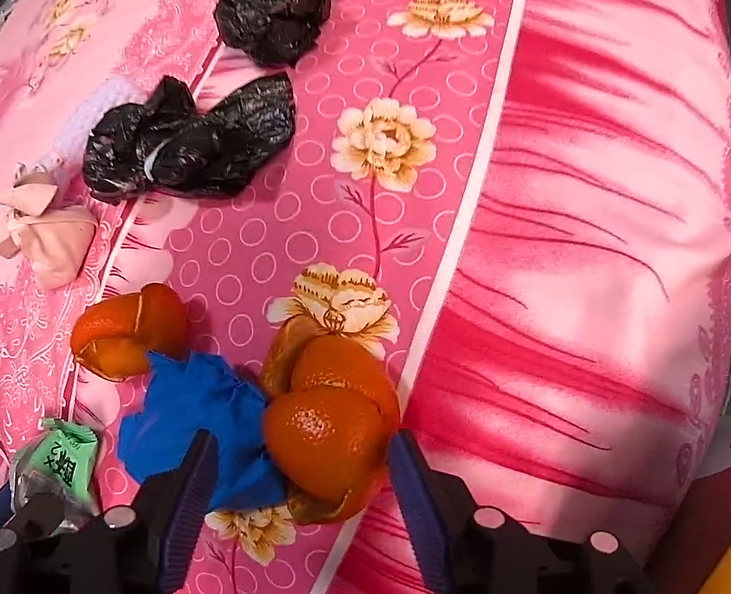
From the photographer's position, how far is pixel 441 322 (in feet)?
0.508

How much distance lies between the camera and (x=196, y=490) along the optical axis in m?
0.088

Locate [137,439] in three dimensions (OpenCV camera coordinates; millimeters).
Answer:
(-94, 59, 145)

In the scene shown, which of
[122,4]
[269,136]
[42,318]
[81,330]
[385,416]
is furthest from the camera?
[122,4]

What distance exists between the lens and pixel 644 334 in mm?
128

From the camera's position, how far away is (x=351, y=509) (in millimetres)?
122

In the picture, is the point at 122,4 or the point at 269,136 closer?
the point at 269,136

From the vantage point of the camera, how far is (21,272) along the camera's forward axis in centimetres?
24.3

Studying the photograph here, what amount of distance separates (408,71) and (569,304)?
13.3cm

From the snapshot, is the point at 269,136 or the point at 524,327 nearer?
the point at 524,327

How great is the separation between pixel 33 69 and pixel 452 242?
0.575 meters

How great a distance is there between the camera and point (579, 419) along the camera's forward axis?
0.132 metres

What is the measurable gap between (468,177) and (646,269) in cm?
8.2

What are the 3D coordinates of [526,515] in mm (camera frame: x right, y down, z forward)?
(63, 78, 129)

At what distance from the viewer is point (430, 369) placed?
151mm

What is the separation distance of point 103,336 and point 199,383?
5.9 centimetres

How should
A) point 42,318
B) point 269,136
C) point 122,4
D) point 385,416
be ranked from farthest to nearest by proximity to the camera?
point 122,4
point 42,318
point 269,136
point 385,416

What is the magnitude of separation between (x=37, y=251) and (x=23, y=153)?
0.231 m

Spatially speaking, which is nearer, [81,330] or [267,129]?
[81,330]

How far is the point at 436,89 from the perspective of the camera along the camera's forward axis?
17.9 cm

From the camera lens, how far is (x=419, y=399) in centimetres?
15.0

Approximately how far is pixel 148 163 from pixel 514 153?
18.2 cm

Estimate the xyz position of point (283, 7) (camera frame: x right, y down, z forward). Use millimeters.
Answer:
(-35, -150, 171)
